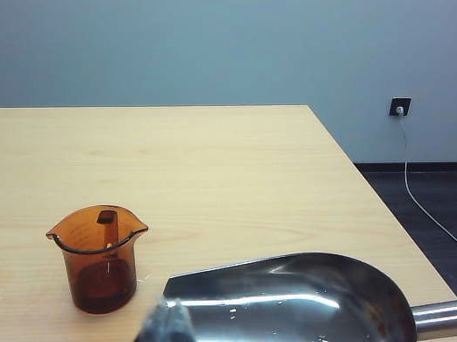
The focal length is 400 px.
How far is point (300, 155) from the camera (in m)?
0.544
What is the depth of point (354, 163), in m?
2.126
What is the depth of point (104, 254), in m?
0.284
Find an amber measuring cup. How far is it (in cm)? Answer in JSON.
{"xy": [97, 237], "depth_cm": 32.2}
